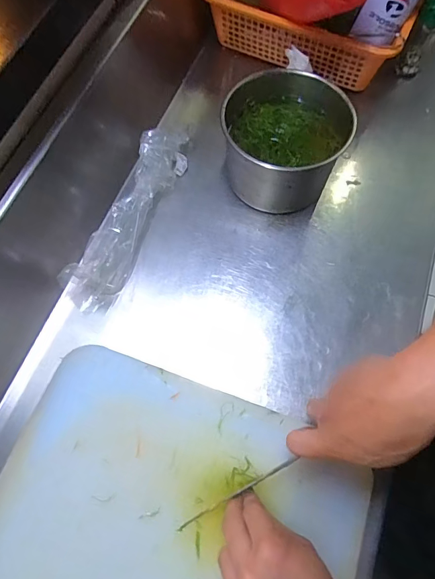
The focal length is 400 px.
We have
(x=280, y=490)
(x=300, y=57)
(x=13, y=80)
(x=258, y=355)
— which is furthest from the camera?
(x=13, y=80)

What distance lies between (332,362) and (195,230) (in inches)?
9.48

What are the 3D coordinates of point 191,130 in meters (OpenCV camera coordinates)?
(-0.037, -0.230, 0.573)

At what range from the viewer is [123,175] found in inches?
20.97

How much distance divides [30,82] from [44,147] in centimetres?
56.5

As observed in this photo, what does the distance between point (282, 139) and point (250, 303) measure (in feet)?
0.698

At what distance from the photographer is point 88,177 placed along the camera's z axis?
518mm

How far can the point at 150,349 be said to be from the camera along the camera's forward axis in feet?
1.470

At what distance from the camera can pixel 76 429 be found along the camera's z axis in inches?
15.92

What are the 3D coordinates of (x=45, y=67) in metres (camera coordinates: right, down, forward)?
(-0.377, -0.487, 0.869)

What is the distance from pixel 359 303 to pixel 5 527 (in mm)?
440

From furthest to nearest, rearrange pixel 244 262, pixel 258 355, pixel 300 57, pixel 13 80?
pixel 13 80
pixel 300 57
pixel 244 262
pixel 258 355

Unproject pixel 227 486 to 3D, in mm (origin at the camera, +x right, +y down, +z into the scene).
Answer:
(9, 188, 379)

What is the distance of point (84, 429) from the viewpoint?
1.324 ft

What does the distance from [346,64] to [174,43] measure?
305 mm

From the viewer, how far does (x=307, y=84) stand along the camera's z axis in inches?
19.68

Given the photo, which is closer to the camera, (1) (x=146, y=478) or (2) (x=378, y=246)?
(1) (x=146, y=478)

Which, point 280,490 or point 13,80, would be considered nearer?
point 280,490

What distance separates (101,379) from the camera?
0.420m

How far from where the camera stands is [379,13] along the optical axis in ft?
1.729

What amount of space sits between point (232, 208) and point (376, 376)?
31.8cm

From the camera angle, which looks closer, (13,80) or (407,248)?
(407,248)

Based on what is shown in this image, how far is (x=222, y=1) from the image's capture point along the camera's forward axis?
55.4 cm
